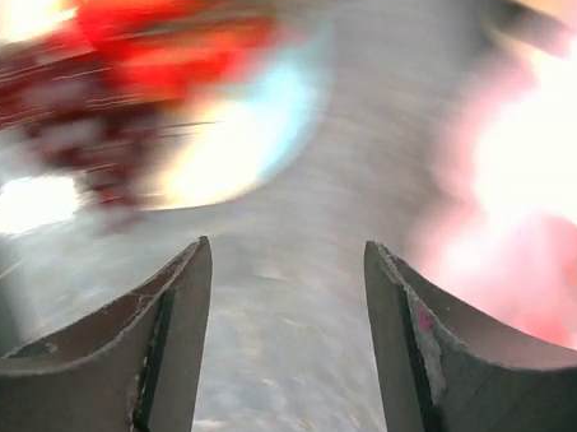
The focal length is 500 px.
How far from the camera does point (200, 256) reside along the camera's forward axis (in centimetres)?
13.3

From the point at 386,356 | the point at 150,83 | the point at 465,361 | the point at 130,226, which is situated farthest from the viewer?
the point at 130,226

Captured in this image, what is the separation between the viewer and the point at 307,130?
1.255 feet

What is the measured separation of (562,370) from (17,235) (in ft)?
1.232

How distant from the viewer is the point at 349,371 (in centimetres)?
45.7

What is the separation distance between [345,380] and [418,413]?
0.387m

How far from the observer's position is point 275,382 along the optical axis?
43.9 centimetres

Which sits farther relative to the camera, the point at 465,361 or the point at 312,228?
the point at 312,228

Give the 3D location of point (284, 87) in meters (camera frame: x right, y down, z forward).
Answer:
(-0.003, -0.096, 0.368)

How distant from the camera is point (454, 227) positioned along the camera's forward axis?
1.474 feet

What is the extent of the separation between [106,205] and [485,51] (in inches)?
12.97

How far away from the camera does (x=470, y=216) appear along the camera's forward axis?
1.471 feet

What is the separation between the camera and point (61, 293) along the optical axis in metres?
0.370

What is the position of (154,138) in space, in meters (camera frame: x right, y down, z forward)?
(-0.079, -0.046, 0.292)

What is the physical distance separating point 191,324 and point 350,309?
1.096ft

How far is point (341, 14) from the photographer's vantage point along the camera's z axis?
373mm

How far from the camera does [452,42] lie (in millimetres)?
404

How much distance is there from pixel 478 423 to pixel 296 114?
0.330 m

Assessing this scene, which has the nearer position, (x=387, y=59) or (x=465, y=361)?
(x=465, y=361)

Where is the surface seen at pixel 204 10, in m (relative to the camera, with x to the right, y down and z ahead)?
(-0.048, -0.117, 0.278)

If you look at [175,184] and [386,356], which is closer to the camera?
[386,356]

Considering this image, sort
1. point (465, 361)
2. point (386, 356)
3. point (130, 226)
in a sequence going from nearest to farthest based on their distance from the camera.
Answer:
point (465, 361) < point (386, 356) < point (130, 226)

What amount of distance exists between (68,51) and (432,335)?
0.815 ft
